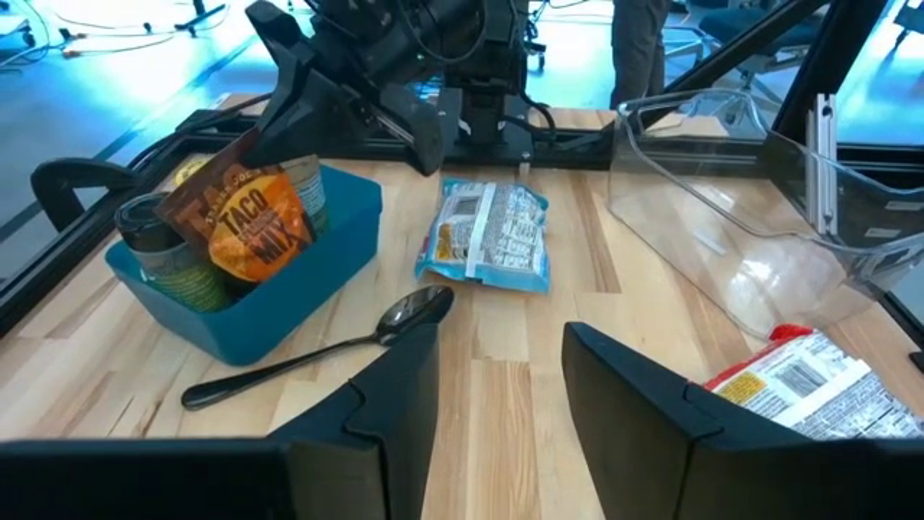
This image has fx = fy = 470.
Operator: What is the depth gap between the gripper fingertips and the blue tray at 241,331, along the approach direction only?
Robot: About 185 millimeters.
Operator: How far to the side of the end effector does the blue tray lie?
Robot: Left: 163 millimeters.
Operator: The spoon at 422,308: left or right of the hand?
Robot: Left.
Operator: The beef flavor ramen packet at 482,247: how far in front of the fingers, along the direction the hand points?
Robot: About 287 millimeters.
Operator: Teleop check — nudging the hand 400 millimeters forward, would it still be short of the spoon?
Robot: No.
